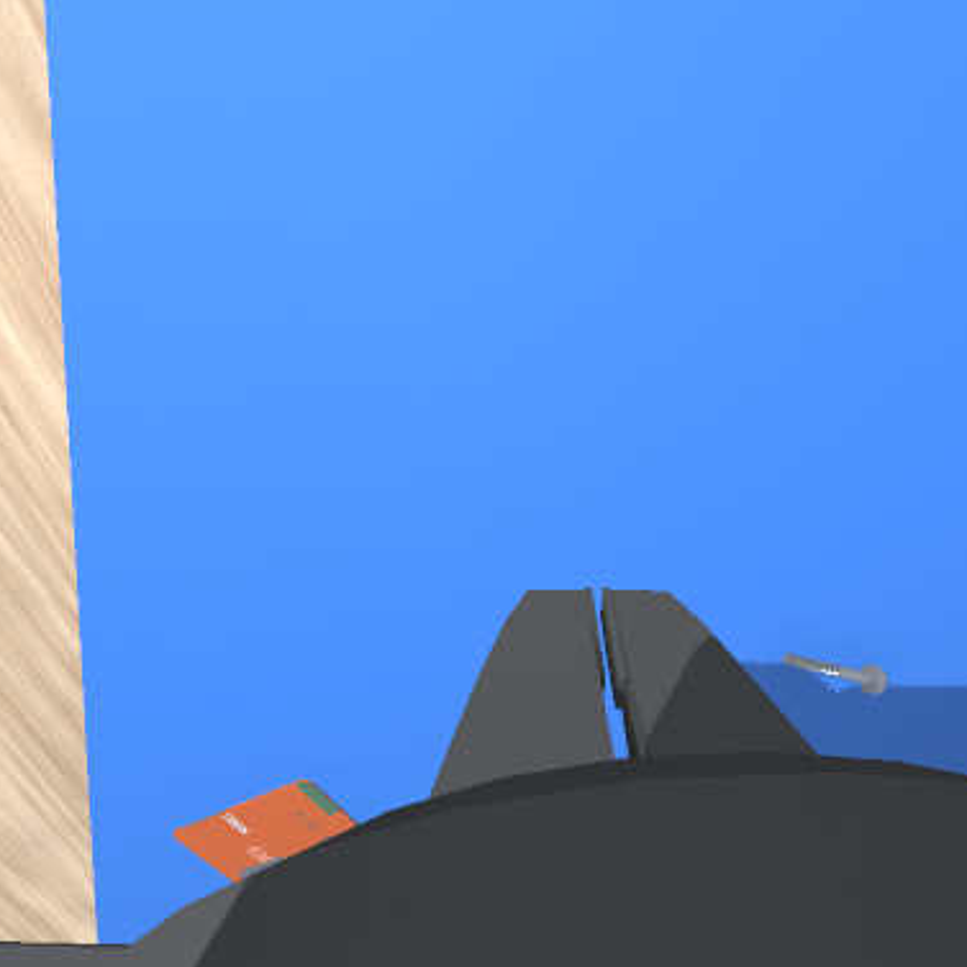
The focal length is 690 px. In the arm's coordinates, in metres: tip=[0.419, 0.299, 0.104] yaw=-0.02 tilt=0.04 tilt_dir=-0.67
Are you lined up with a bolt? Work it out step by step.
Bolt: at (863, 675)
Where the gripper would land: (557, 411)
Gap right in the image ≈ 0.082 m
Gap up in the image ≈ -0.074 m
Image right, in the arm's axes = (cos(yaw), sin(yaw)) = (cos(-0.02), sin(-0.02)) = (1.000, -0.020)
Image up, in the arm's axes = (-sin(yaw), cos(yaw)) = (0.020, 1.000)
Move = gap right × image right + gap up × image up = 0.082 × (1.000, -0.020) + (-0.074) × (0.020, 1.000) = (0.081, -0.076) m
Target = tip + move = (0.419, 0.299) + (0.081, -0.076) = (0.500, 0.223) m
Length of the move = √(0.081² + (-0.076)²) = 0.111 m
Lined up (within 0.02 m)? 0.111 ≥ 0.02, so no
